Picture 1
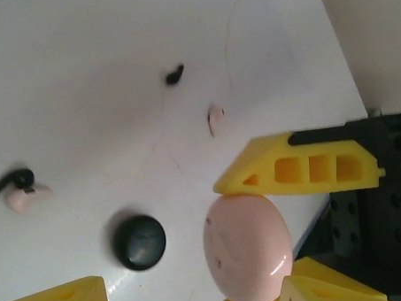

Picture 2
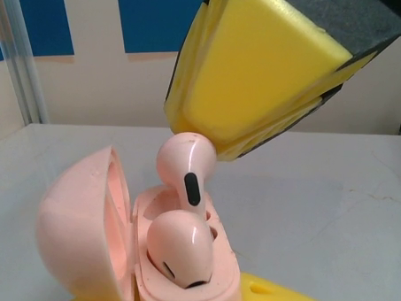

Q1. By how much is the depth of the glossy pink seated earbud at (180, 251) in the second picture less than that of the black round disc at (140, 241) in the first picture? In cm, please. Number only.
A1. 22.7

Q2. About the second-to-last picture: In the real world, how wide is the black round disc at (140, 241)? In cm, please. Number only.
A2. 4.8

